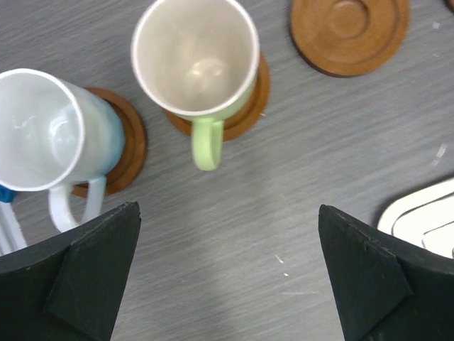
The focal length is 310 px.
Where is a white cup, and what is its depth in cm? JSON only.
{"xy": [44, 128], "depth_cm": 26.8}
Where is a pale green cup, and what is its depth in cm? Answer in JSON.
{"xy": [194, 45], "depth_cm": 25.8}
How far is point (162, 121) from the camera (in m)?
0.309
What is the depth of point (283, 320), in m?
0.310
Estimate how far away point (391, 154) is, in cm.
29.8
